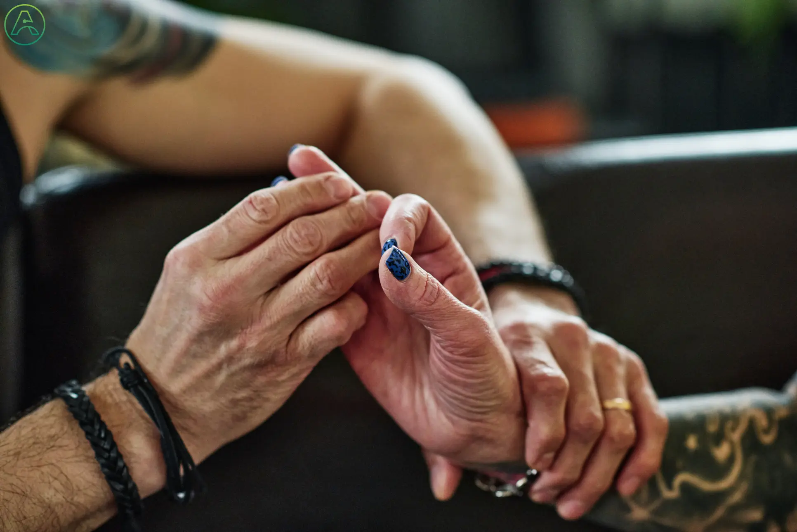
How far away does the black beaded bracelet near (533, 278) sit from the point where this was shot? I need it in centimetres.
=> 54.5 centimetres
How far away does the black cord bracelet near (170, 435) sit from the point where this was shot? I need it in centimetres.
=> 47.6 centimetres
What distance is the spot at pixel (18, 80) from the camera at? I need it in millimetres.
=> 529 millimetres
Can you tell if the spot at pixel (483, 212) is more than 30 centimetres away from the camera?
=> yes
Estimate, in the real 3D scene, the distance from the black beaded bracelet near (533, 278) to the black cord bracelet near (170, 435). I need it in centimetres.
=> 19.7 centimetres
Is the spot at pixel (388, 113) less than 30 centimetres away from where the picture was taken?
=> no
